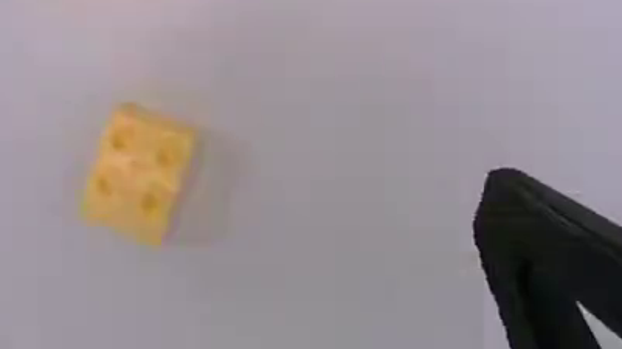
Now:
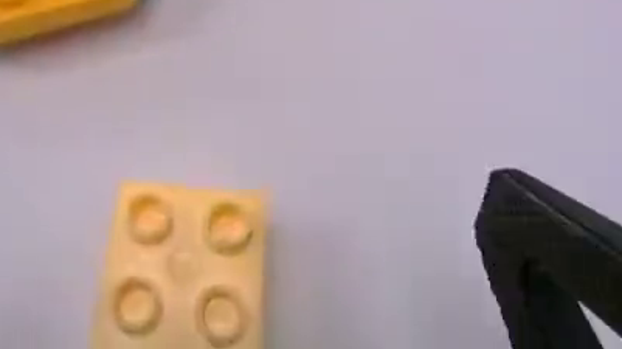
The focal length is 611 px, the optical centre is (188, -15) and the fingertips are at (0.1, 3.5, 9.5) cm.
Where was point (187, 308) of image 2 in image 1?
[136, 189]
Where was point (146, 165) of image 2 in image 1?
[146, 85]
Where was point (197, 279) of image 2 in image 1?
[144, 175]
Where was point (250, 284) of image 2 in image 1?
[171, 183]
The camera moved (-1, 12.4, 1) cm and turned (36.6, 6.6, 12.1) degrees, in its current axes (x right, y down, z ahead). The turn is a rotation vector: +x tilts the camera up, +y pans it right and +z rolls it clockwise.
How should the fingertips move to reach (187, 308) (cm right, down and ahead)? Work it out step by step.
Same point in image 1: (136, 189)
Lens distortion: small
With the camera's turn undone = (136, 189) rotated by (-36.6, -6.6, -12.1) degrees = (139, 894)
Shift in y = 894 - 308 = 586 px
Pixels from centre = 894 - (-15) = 909 px
Depth = (focal length × move down - pixels from centre × move ahead) / shift = (611 × 12.4 - 909 × 1) / 586 = (7576.4 - 909) / 586 = 6667.4 / 586 = 11.4 cm
Right of the camera = (x - centre x) × depth / focal length = (187 - 188) × 11.4 / 611 = 0.0 cm
Down from the camera = (y - centre y) × depth / focal length = (308 - (-15)) × 11.4 / 611 = 6.0 cm
Offset = (right, down, depth) - fingertips = (0.0, 6.0, 11.4) - (0.1, 3.5, 9.5) = (-0.1, 2.5, 1.9) cm
Would closing now pinch that exact spot? no
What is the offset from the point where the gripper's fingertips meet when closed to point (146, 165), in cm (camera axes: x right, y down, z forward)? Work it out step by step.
Same point in image 1: (146, 85)
Lens distortion: small
With the camera's turn undone = (146, 85) rotated by (-36.6, -6.6, -12.1) degrees = (126, 640)
Shift in y = 640 - 165 = 475 px
Pixels from centre = 640 - (-15) = 655 px
Depth = (focal length × move down - pixels from centre × move ahead) / shift = (611 × 12.4 - 655 × 1) / 475 = (7576.4 - 655) / 475 = 6921.4 / 475 = 14.6 cm
Right of the camera = (x - centre x) × depth / focal length = (146 - 188) × 14.6 / 611 = -1.0 cm
Down from the camera = (y - centre y) × depth / focal length = (165 - (-15)) × 14.6 / 611 = 4.3 cm
Offset = (right, down, depth) - fingertips = (-1.0, 4.3, 14.6) - (0.1, 3.5, 9.5) = (-1.1, 0.8, 5.1) cm
Would closing now pinch that exact spot? no
